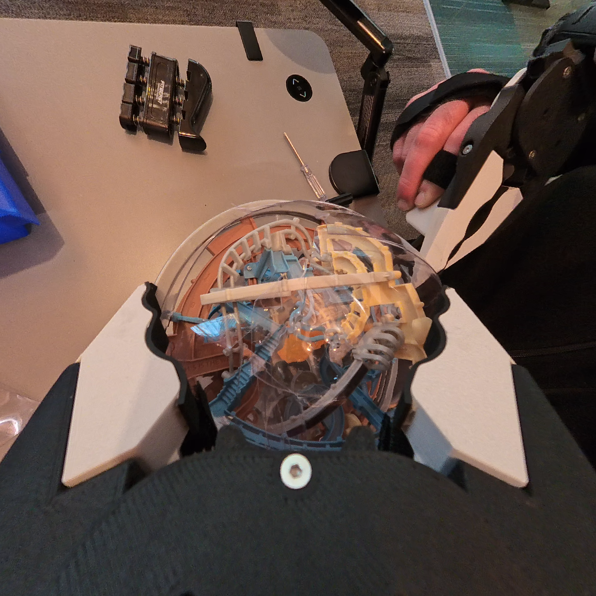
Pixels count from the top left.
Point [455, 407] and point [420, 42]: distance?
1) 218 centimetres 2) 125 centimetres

1

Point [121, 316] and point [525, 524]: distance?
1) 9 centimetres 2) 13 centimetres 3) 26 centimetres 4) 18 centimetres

2

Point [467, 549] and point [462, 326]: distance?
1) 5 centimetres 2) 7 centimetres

2

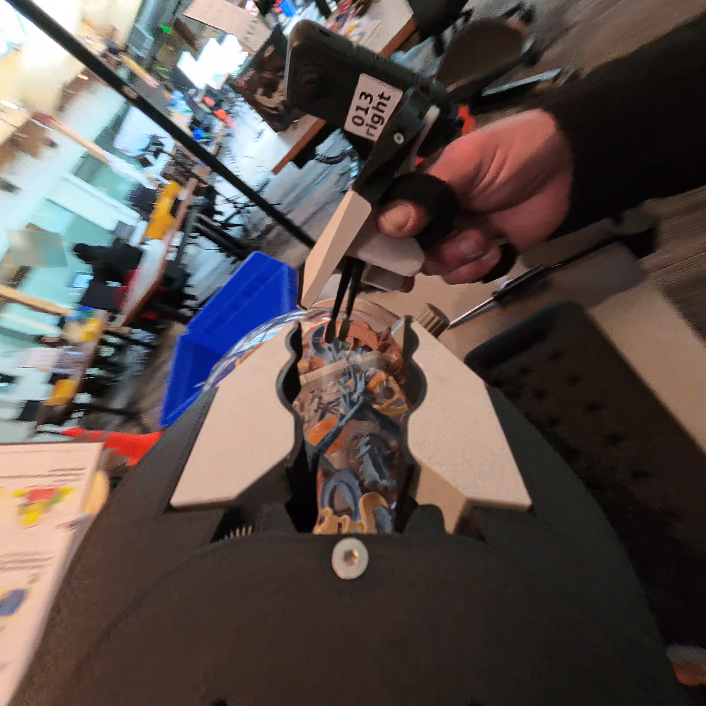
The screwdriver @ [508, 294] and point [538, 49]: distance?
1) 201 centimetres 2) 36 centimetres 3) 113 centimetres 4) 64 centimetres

1

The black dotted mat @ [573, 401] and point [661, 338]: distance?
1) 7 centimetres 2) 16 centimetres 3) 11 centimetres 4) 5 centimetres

1

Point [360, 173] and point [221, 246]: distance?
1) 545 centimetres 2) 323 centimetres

2

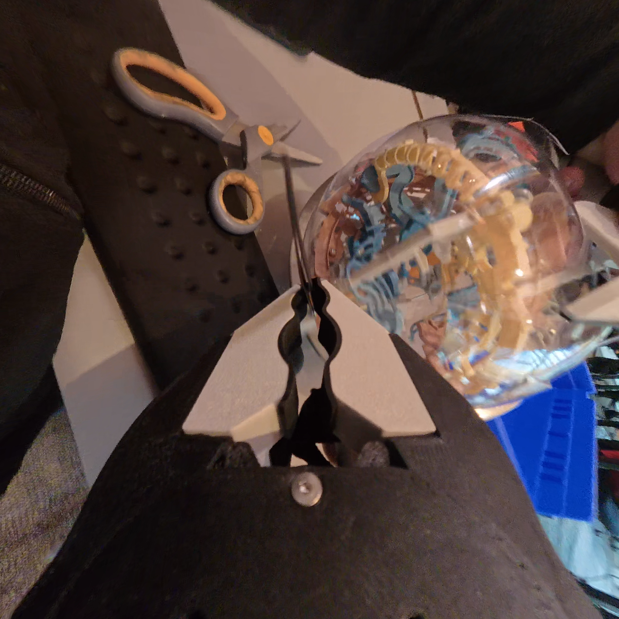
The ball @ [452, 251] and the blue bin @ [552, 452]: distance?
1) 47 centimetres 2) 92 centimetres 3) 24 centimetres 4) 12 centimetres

1

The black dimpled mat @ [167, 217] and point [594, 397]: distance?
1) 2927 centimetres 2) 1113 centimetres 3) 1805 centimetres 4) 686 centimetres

4

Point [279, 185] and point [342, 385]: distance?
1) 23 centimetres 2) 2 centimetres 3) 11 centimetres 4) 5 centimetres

1

